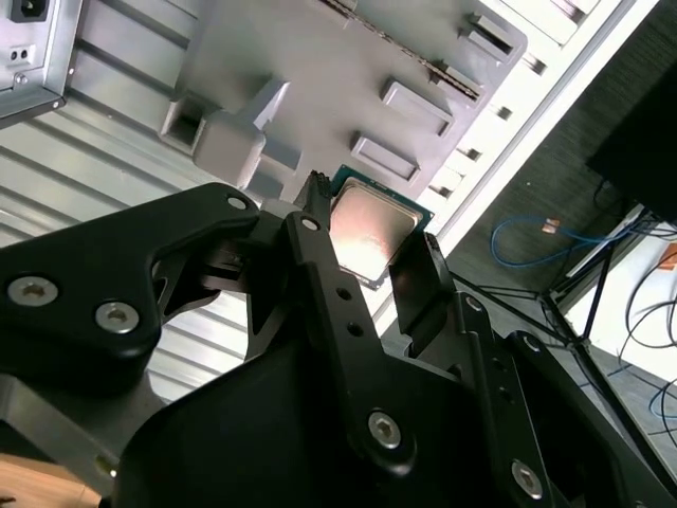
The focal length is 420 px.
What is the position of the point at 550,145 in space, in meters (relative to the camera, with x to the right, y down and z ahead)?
(0.612, -0.305, 1.195)

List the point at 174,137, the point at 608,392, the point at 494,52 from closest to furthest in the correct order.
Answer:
1. the point at 494,52
2. the point at 174,137
3. the point at 608,392

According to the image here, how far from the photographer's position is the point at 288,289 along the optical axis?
9.6 cm

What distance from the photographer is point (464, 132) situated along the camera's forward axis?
13.30 inches

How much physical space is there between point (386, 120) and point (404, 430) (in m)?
0.300

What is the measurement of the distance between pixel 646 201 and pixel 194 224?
1181 millimetres

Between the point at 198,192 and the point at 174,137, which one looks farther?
the point at 174,137

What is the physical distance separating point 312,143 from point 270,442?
0.307 metres

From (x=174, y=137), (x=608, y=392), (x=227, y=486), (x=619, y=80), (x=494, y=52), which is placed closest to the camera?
(x=227, y=486)

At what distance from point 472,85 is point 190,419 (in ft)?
1.003

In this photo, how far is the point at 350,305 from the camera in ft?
0.283

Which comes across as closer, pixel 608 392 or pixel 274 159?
pixel 274 159

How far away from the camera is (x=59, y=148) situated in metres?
0.358

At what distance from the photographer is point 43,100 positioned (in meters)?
0.309

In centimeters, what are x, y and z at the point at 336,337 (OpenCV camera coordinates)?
(0.0, 1.5, 7.6)

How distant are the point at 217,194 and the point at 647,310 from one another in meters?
1.622

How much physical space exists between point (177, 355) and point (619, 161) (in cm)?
118.7

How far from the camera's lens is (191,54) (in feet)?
1.024

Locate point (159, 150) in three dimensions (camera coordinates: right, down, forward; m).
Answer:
(-0.153, -0.087, 0.357)

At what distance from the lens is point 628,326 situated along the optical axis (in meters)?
1.376

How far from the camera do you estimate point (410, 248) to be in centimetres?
15.1

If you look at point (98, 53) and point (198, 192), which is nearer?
point (198, 192)

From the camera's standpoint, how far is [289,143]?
1.132 ft
